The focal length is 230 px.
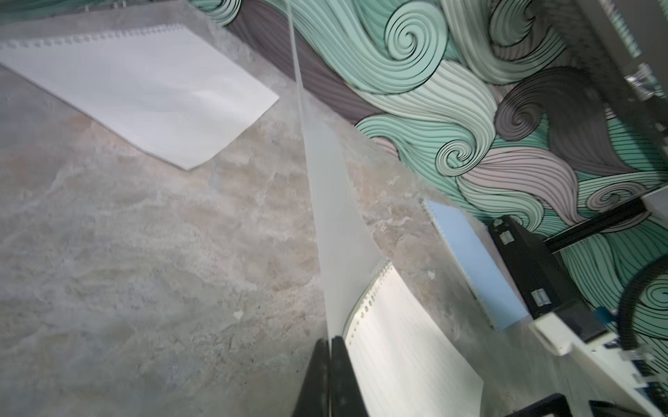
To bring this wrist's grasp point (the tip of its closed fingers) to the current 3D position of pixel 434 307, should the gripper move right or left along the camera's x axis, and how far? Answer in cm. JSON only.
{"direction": "right", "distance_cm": 13.9}

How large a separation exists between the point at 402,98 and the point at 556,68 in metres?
0.304

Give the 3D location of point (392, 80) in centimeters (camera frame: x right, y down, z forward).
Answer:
(14.2, -28.0, 53.5)

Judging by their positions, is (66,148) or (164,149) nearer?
(66,148)

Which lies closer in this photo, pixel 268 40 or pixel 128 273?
pixel 128 273

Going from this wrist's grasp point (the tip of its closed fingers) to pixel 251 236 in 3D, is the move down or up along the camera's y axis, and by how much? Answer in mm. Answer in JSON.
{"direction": "up", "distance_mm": 28}

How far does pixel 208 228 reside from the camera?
0.202 m

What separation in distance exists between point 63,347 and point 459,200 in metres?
0.721

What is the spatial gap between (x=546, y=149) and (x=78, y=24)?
880 millimetres

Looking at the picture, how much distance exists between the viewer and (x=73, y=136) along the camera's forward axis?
0.614 feet

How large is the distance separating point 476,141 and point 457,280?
1.263 feet

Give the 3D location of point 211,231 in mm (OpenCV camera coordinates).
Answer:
(-103, 16, 203)

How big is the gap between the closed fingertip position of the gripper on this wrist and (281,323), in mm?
110

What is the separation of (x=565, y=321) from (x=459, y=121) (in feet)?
1.568

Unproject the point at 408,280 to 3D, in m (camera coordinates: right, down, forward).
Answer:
(0.105, 0.088, 0.315)

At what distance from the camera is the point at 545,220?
70.6 cm

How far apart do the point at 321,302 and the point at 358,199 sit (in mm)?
184

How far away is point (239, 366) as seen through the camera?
161 millimetres

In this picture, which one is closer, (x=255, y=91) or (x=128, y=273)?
(x=128, y=273)

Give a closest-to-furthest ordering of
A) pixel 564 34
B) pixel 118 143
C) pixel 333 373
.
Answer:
pixel 333 373 → pixel 118 143 → pixel 564 34

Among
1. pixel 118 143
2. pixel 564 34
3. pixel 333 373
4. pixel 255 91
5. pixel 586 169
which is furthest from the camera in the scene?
pixel 586 169

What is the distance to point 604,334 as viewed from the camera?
0.658ft

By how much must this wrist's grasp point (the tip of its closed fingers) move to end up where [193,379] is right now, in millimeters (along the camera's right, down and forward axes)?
(-85, 48, 50)

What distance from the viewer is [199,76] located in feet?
1.014

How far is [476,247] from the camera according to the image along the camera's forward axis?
506mm

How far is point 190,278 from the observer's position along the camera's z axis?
17.4 cm

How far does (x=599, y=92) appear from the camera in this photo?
0.488 m
